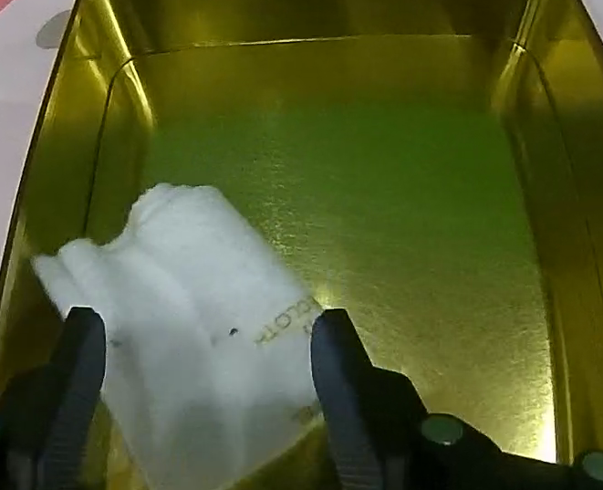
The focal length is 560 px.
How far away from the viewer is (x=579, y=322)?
6.52 inches

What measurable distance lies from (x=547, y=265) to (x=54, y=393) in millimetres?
155

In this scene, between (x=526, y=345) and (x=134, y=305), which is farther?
(x=526, y=345)

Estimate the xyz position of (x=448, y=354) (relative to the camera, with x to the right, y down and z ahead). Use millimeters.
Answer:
(46, 34, 167)

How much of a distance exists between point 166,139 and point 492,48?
0.134 meters

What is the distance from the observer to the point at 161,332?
142 mm

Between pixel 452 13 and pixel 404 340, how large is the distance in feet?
0.401

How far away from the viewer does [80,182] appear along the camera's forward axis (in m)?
0.168

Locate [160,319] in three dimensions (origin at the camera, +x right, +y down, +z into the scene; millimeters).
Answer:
(-36, 20, 143)

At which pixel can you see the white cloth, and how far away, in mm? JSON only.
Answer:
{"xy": [202, 336], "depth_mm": 147}

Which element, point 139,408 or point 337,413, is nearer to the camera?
point 337,413

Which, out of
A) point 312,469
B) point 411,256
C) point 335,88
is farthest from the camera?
point 335,88

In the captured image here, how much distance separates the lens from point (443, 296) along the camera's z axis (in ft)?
0.573

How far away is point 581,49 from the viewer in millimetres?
162

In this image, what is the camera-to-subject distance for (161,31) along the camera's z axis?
20.1 centimetres

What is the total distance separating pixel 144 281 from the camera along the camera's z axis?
0.148 meters

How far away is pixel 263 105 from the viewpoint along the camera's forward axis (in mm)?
203

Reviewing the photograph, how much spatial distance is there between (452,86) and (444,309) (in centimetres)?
8.7
